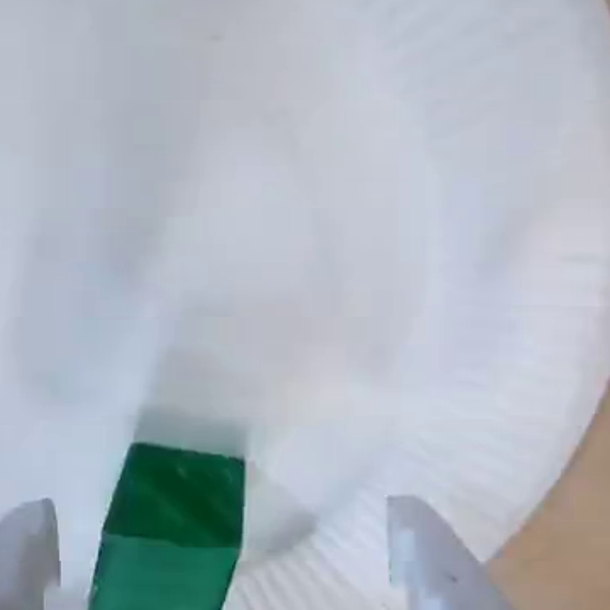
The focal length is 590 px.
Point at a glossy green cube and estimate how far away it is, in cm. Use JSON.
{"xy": [175, 524], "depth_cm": 10.5}
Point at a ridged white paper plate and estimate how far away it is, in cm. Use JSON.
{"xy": [382, 21], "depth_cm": 9.3}
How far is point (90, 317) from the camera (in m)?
0.105
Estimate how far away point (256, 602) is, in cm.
13.1
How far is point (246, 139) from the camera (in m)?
0.097
